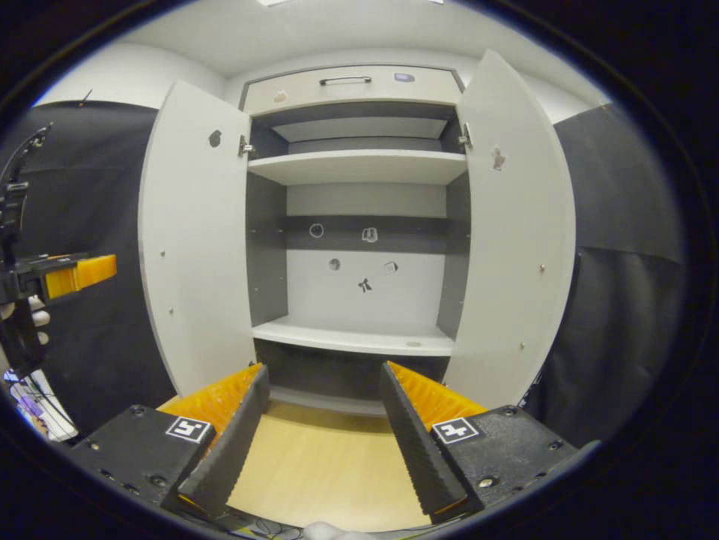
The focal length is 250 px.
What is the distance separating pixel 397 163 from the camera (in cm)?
45.2

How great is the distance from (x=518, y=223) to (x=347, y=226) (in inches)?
22.15

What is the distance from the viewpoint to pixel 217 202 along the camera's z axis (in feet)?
1.217

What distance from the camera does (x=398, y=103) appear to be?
40.4cm

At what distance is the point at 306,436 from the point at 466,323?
0.579m

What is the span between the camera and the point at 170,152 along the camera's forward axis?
22.5cm

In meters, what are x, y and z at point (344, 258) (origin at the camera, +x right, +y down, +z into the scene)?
(-0.048, -0.042, 0.763)

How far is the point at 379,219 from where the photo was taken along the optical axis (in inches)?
28.46

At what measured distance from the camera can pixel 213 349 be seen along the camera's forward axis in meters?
0.378

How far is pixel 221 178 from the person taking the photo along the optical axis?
0.370 metres

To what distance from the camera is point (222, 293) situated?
1.353 feet

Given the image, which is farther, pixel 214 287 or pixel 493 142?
pixel 214 287

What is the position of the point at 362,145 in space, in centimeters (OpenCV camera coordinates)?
(2.6, -44.7, 67.2)

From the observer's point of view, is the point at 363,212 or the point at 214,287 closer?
the point at 214,287

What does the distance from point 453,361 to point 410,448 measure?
43.2cm

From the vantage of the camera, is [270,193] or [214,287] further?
[270,193]

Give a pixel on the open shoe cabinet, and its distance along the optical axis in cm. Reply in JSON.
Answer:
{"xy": [358, 225], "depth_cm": 73.6}

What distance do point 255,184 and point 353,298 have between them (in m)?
0.499
